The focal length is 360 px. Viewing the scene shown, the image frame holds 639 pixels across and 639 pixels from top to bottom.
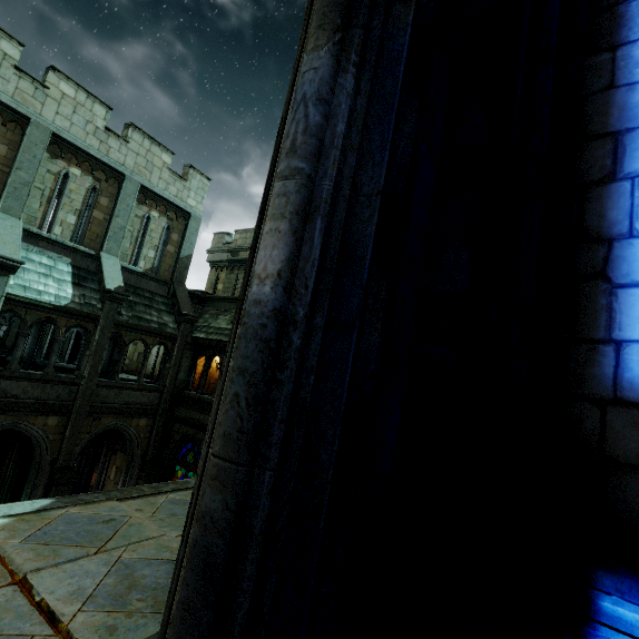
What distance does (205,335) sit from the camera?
15547 millimetres

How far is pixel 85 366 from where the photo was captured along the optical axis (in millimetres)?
12779

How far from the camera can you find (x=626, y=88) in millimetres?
2259

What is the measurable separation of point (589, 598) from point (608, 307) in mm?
1474

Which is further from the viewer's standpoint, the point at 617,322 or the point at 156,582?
the point at 156,582

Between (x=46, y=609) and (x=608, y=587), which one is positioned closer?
(x=608, y=587)

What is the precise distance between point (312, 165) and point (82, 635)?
257 cm

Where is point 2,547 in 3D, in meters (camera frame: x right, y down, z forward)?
(-2.20, 1.58, 2.52)

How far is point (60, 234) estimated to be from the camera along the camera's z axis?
1319 cm

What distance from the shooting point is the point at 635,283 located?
6.52 ft

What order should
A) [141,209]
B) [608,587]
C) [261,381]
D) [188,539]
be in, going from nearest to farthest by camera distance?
[261,381] → [188,539] → [608,587] → [141,209]

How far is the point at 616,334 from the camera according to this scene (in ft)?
6.48

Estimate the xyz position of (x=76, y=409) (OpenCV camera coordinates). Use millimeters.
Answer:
(-8386, 3095, 12487)

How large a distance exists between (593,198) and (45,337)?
1172 inches

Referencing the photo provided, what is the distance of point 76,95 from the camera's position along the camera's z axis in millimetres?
13165

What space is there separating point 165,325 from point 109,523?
13.2 metres

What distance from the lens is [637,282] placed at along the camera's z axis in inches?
78.0

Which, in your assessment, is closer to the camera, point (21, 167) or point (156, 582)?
point (156, 582)

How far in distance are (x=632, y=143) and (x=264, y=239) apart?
8.07ft

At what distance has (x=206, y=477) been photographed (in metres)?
1.11

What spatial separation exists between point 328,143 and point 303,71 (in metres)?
0.33

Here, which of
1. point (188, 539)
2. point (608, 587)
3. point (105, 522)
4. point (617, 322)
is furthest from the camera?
point (105, 522)

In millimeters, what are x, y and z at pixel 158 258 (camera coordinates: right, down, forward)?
(-7325, -2766, 16470)
